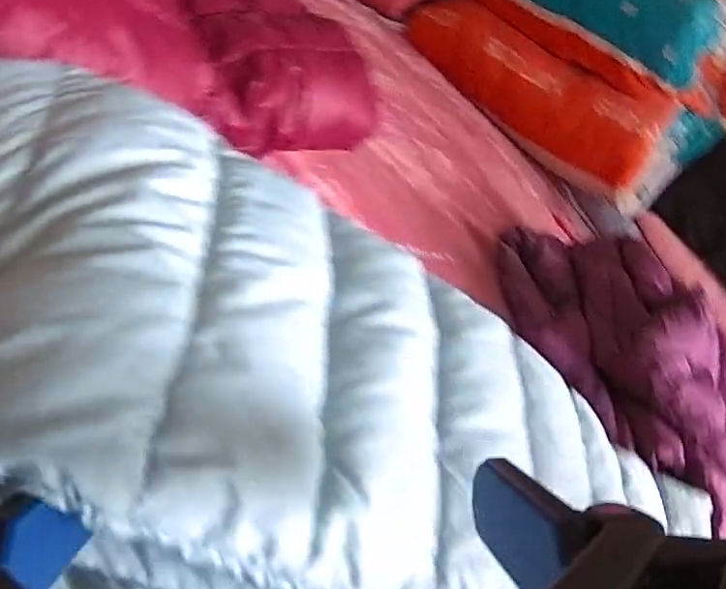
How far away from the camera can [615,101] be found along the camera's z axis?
1.175 meters

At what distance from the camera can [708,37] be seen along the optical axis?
3.514ft

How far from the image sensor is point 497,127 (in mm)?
1300

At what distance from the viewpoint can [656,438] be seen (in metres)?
0.466

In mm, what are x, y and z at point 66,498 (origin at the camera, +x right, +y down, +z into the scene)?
(-46, 32, 103)

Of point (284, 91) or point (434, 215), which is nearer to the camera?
point (284, 91)

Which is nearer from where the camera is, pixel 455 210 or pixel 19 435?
pixel 19 435

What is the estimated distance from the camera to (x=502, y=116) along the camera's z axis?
1280 mm

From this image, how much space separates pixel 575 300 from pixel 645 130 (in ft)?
2.295

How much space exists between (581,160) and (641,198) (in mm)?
141

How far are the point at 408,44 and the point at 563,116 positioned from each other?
333mm

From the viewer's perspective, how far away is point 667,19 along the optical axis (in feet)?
3.471

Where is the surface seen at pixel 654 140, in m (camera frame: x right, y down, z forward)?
(0.518, -0.268, 1.183)

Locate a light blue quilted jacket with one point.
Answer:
(197,301)

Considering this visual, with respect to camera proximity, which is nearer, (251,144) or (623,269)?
(251,144)

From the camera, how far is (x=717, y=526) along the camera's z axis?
41.8cm

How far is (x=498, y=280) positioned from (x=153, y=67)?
40.5cm

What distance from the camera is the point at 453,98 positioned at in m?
1.196
